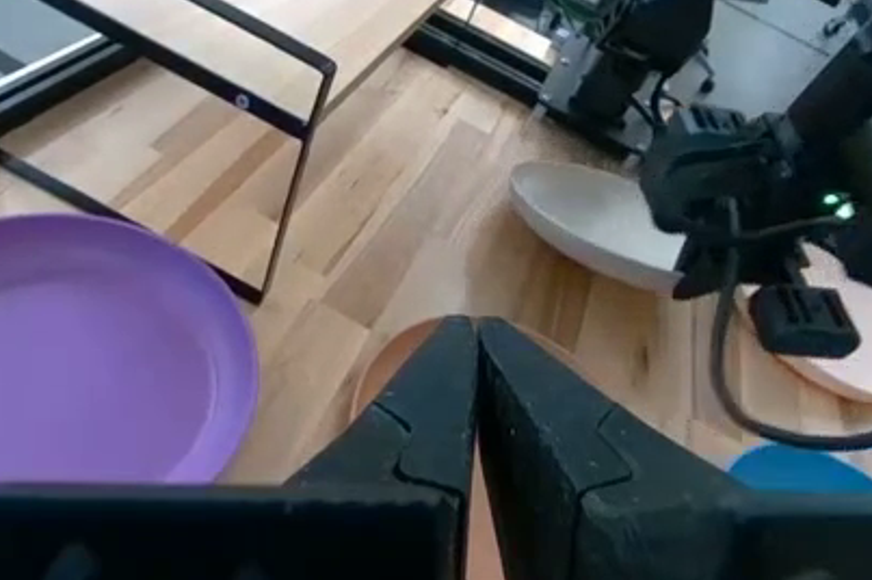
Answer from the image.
Prompt: Gripper-to-purple plate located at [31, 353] alignment offset, please. Answer in cm. Count left and down as positive.
Response: (20.9, 12.8)

Prompt: Moving forward 30 centimeters along where it's aimed, does the hand stay short of the purple plate?
Response: nope

